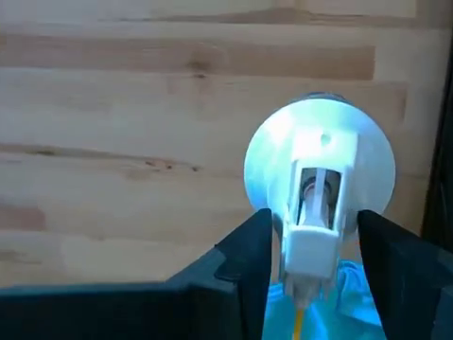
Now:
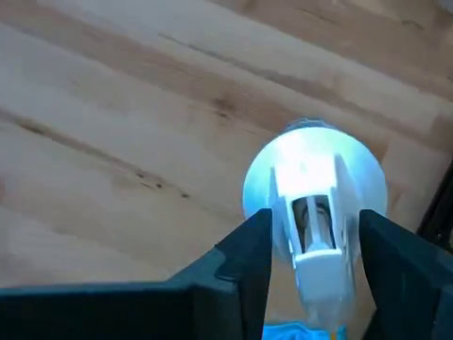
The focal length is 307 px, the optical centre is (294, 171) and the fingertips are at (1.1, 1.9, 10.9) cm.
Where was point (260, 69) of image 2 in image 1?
[220, 16]
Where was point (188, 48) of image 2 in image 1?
[145, 22]
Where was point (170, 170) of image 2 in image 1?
[171, 150]
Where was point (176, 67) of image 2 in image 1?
[142, 46]
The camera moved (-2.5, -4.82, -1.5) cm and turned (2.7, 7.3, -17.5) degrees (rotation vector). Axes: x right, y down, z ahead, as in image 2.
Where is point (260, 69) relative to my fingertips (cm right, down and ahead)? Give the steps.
Same point in image 1: (220, 16)
Lens distortion: small
Corrected for the turn = (220, 16) rotated by (-2.7, -7.3, 17.5) degrees = (229, 8)
Shift in y = 8 - 69 = -61 px
Pixels from centre = 8 - 171 = -163 px
Depth = (focal length · move down - pixels from centre · move ahead) / shift = (307 · (-4.82) - (-163) · (-1.5)) / (-61) = (-1479.74 - 244.5) / (-61) = -1724.24 / (-61) = 28.3 cm
Right of the camera = (x - centre x) · depth / focal length = (260 - 294) · 28.3 / 307 = -3.1 cm
Down from the camera = (y - centre y) · depth / focal length = (69 - 171) · 28.3 / 307 = -9.4 cm
Offset = (right, down, depth) - fingertips = (-3.1, -9.4, 28.3) - (1.1, 1.9, 10.9) = (-4.2, -11.3, 17.4) cm
Between the fingers? no
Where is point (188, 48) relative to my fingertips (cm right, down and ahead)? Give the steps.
Same point in image 1: (145, 22)
Lens distortion: small
Corrected for the turn = (145, 22) rotated by (-2.7, -7.3, 17.5) degrees = (152, -14)
Shift in y = -14 - 48 = -62 px
Pixels from centre = -14 - 171 = -185 px
Depth = (focal length · move down - pixels from centre · move ahead) / shift = (307 · (-4.82) - (-185) · (-1.5)) / (-62) = (-1479.74 - 277.5) / (-62) = -1757.24 / (-62) = 28.3 cm
Right of the camera = (x - centre x) · depth / focal length = (188 - 294) · 28.3 / 307 = -9.8 cm
Down from the camera = (y - centre y) · depth / focal length = (48 - 171) · 28.3 / 307 = -11.3 cm
Offset = (right, down, depth) - fingertips = (-9.8, -11.3, 28.3) - (1.1, 1.9, 10.9) = (-10.9, -13.2, 17.4) cm
Between the fingers? no
